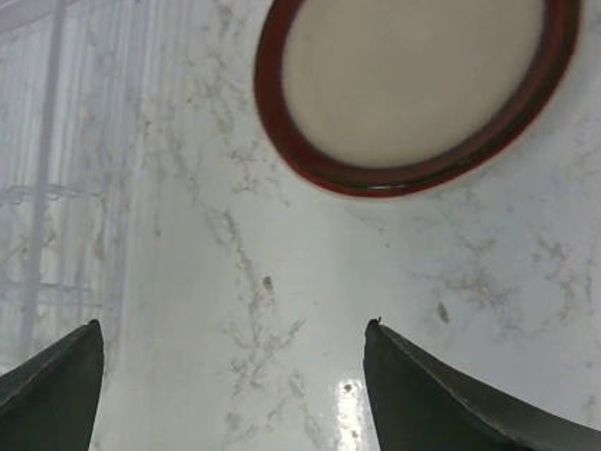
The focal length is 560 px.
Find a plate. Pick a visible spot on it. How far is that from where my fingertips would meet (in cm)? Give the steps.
Where the fingertips would meet: at (232, 338), depth ≈ 14.9 cm
Plate: at (316, 54), depth ≈ 38.1 cm
Ahead = object depth − fingertip depth = 38.1 − 14.9 = 23.2 cm
Right of the fingertips ≈ 5.5 cm
Down from the fingertips ≈ -16.3 cm
Total distance = √(ahead² + right² + down²) = √(23.2² + 5.5² + (-16.3)²) = 28.9 cm
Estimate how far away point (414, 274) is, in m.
0.36
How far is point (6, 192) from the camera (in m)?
0.61
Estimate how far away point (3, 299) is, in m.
0.59
